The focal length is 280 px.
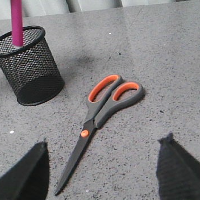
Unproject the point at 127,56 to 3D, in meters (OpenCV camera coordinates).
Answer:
(0.048, -0.077, 0.491)

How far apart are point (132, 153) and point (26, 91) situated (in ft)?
0.68

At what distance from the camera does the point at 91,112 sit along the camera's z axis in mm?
378

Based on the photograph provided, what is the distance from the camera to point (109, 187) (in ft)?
0.94

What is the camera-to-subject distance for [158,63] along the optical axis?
0.45 m

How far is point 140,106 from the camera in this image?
14.80 inches

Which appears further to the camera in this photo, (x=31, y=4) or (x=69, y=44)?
(x=31, y=4)

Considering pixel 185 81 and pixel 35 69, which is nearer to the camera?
pixel 185 81

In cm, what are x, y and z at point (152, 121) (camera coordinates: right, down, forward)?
(6.5, 2.7, 34.6)

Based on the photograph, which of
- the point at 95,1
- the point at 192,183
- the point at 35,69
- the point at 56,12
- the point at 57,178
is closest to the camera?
the point at 192,183

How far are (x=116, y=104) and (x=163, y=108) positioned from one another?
0.06m

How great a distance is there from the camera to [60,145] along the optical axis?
357 millimetres

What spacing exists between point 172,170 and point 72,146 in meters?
0.26

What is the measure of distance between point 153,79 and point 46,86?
0.546 feet

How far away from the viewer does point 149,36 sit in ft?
1.73

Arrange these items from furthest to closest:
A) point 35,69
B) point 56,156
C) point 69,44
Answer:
point 69,44 > point 35,69 > point 56,156

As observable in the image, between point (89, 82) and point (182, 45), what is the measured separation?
172mm

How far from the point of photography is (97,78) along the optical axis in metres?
0.46

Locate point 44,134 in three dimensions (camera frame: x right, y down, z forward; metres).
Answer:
(-0.075, 0.046, 0.382)

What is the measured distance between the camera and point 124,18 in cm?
62.5

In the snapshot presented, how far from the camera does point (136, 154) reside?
312mm

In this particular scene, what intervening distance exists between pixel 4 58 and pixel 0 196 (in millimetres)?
347

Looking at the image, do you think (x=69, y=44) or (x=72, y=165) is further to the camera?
(x=69, y=44)
